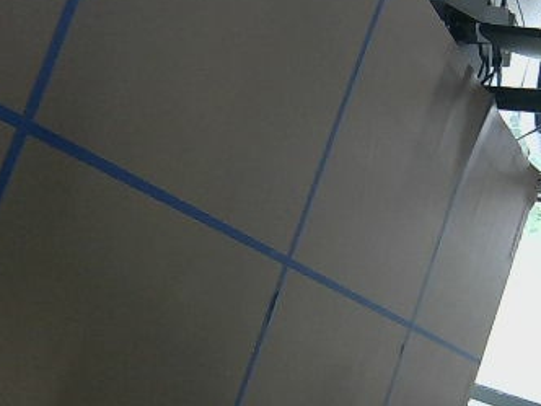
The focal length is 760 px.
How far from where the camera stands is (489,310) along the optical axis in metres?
1.48

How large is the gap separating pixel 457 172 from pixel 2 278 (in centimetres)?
82.9

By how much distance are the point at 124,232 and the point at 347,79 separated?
0.37 meters

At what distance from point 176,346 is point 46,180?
0.773 feet

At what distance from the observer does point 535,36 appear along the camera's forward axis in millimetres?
1132

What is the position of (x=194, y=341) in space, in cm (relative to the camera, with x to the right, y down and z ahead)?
(-7.6, 13.9, 75.0)

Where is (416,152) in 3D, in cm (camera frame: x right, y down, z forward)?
(20.6, -7.1, 107.7)

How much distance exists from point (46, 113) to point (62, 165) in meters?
0.04

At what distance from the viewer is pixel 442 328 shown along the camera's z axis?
1292 mm

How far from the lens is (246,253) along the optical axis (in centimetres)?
79.4

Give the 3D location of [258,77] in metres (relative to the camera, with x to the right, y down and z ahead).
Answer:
(-0.012, -0.124, 0.753)

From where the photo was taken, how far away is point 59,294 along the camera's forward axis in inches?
23.59

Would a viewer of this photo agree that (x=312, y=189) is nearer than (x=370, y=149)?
Yes

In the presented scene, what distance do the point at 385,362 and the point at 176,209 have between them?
56.1 centimetres

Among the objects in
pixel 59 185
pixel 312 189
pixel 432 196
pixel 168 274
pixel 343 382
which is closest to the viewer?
pixel 59 185

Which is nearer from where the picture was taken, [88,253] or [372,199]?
[88,253]

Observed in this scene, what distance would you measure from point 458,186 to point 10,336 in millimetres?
833

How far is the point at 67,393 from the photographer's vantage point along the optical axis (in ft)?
2.05

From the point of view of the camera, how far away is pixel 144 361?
2.278 feet

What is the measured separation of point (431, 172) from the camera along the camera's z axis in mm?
1130

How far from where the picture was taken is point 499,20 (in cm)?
129.9

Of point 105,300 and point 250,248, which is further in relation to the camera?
point 250,248

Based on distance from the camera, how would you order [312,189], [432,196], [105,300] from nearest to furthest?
[105,300] < [312,189] < [432,196]
